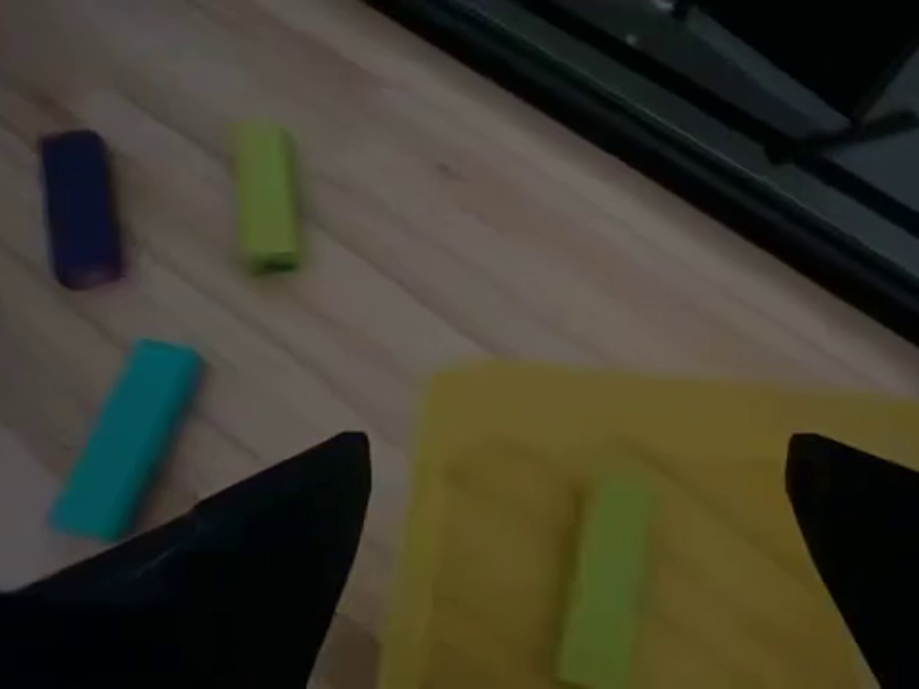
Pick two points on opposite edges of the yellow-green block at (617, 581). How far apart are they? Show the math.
Actual size ≈ 2.6 cm
Opposite edges: (573, 574), (645, 586)
Apparent size = √((645 - 573)² + (586 - 574)²) = 73 px
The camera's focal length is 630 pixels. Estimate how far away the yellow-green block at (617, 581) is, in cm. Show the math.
Depth = focal length × actual size / apparent size = 630 × 2.6 / 73 = 22.4 cm
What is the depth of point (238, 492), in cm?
7.8
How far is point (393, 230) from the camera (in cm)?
29.5
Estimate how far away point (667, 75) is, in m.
1.566
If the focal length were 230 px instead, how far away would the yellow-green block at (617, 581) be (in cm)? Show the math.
Depth = focal length × actual size / apparent size = 230 × 2.6 / 73 = 8.2 cm
